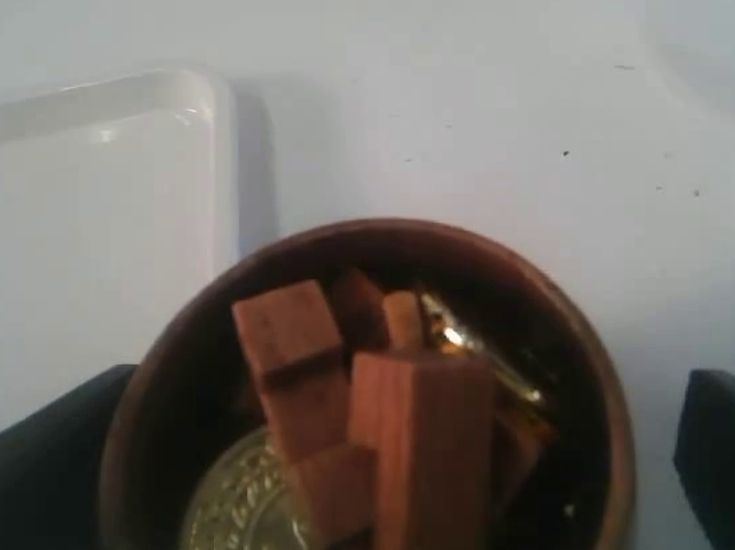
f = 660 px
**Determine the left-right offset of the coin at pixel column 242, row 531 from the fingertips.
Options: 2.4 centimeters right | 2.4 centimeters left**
2.4 centimeters left

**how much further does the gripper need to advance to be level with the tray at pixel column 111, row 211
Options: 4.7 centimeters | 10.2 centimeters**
10.2 centimeters

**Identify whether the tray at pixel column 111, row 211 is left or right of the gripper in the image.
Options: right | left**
left

